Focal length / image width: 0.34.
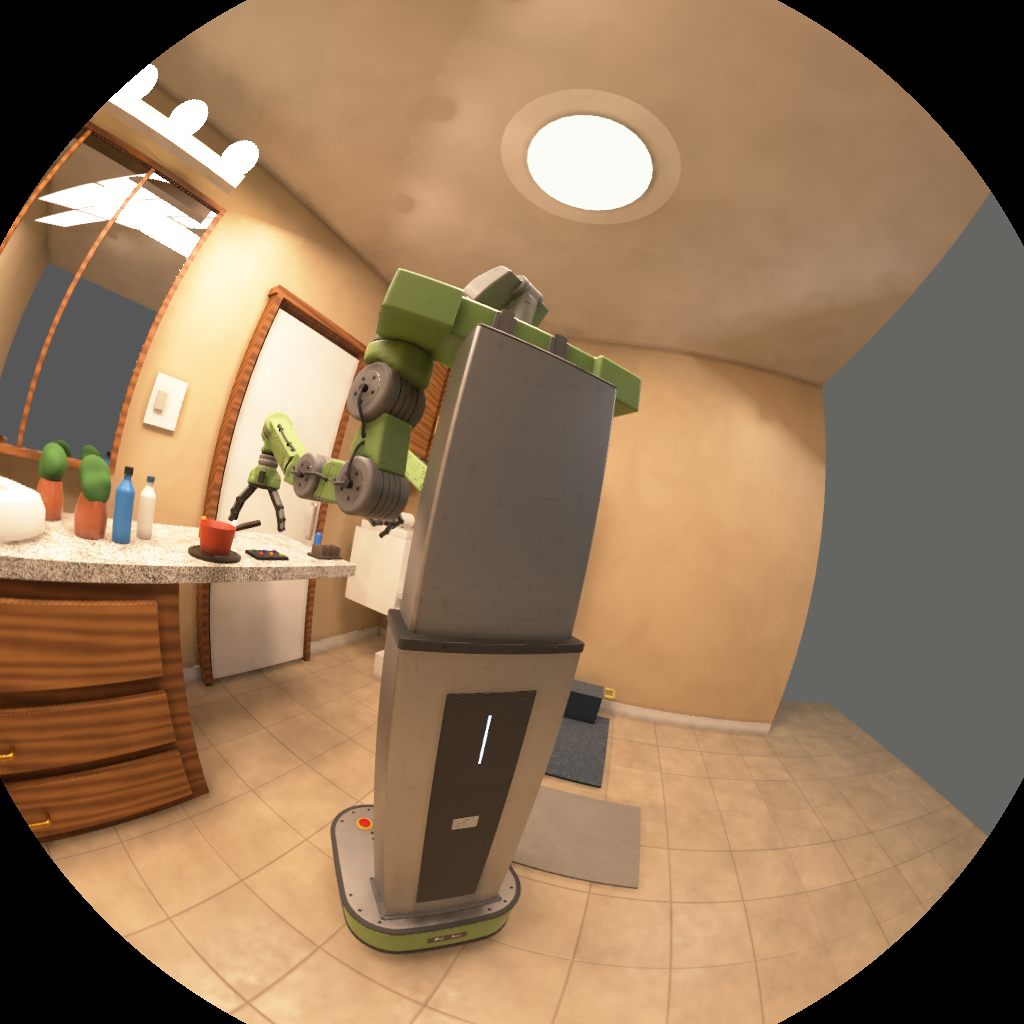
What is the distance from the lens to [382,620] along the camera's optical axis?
2726 millimetres

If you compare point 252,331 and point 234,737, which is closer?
point 234,737

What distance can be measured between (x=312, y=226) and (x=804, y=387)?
3506 millimetres

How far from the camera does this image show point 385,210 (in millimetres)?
1297

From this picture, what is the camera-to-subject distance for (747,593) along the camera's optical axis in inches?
75.59

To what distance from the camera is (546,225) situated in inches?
52.99

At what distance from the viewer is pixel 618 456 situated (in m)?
2.288

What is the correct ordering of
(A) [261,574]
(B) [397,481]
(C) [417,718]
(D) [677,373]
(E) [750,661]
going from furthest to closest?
(D) [677,373] → (E) [750,661] → (A) [261,574] → (B) [397,481] → (C) [417,718]

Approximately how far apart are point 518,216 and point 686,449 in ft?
5.848

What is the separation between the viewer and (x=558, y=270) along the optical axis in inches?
66.87

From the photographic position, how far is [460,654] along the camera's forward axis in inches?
16.01

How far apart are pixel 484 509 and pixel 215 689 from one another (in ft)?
6.269

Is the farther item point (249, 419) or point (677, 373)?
point (677, 373)

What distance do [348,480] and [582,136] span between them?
149.8 cm

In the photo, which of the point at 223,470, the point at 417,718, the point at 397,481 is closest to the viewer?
the point at 417,718

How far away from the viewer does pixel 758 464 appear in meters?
1.974

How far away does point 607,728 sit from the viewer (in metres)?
1.845

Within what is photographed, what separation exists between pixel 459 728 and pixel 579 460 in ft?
1.359

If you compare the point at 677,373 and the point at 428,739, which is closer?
the point at 428,739

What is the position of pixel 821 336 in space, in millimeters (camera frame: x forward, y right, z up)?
(1360, 1941, 1100)

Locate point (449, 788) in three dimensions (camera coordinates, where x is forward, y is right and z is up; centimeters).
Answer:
(40.3, -9.4, -41.7)

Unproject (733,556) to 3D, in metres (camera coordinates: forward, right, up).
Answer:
(1.980, 1.475, -0.296)

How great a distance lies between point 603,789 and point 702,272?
8.794 ft
